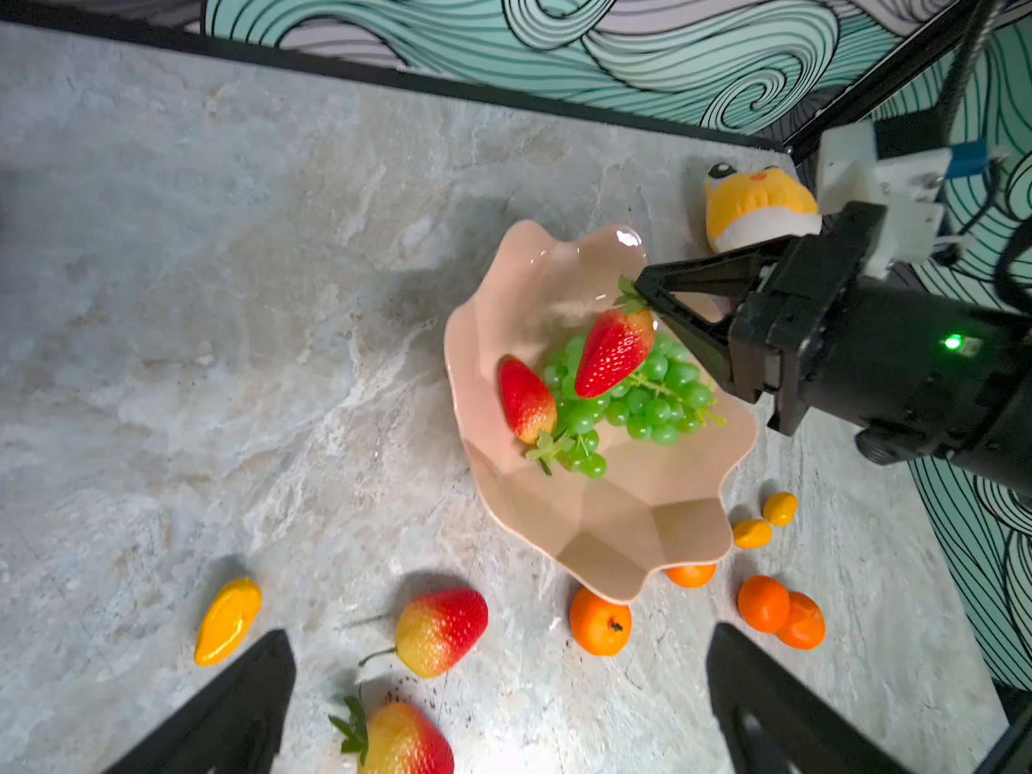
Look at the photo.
the strawberry at column 531, row 415 real width: 32 millimeters
farther from viewpoint the fruit bowl vs the yellow plush toy: The yellow plush toy
the strawberry at column 531, row 415 overall length: 55 millimeters
